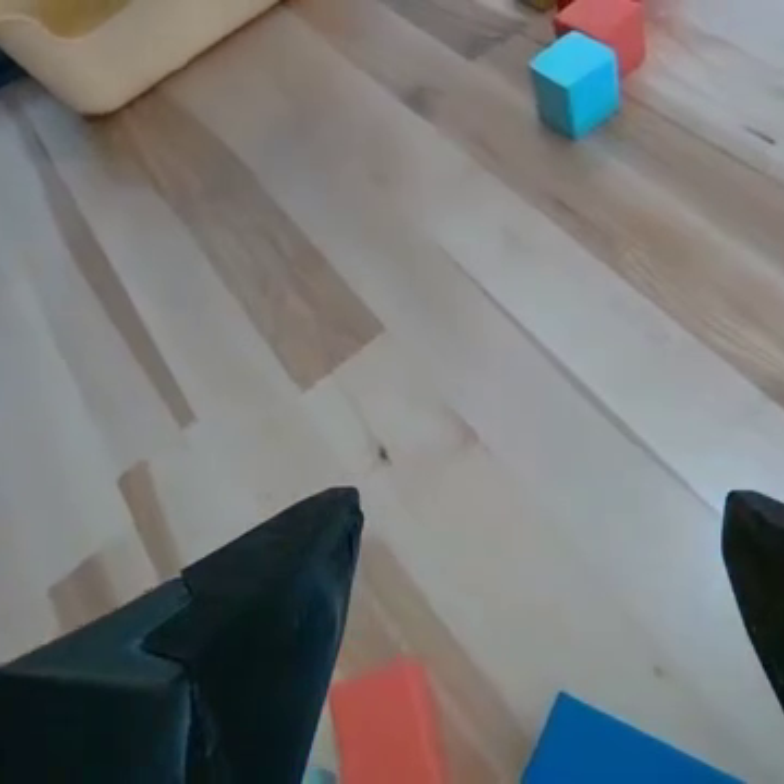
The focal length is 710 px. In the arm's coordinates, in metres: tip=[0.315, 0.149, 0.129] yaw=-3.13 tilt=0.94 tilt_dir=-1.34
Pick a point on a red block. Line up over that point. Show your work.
Red block: at (390, 719)
Where the gripper would land: (634, 669)
Offset right in the image ≈ -0.073 m
Offset up in the image ≈ -0.014 m
Image right, in the arm's axes = (cos(yaw), sin(yaw)) = (cos(-3.13), sin(-3.13)) = (-1.000, -0.012)
Image up, in the arm's axes = (-sin(yaw), cos(yaw)) = (0.012, -1.000)
Move = offset right × image right + offset up × image up = -0.073 × (-1.000, -0.012) + (-0.014) × (0.012, -1.000) = (0.073, 0.015) m
Target = tip + move = (0.315, 0.149) + (0.073, 0.015) = (0.388, 0.164) m
Length of the move = √(0.073² + 0.015²) = 0.075 m
Lined up before moving (within 0.02 m)? 0.075 ≥ 0.02, so no
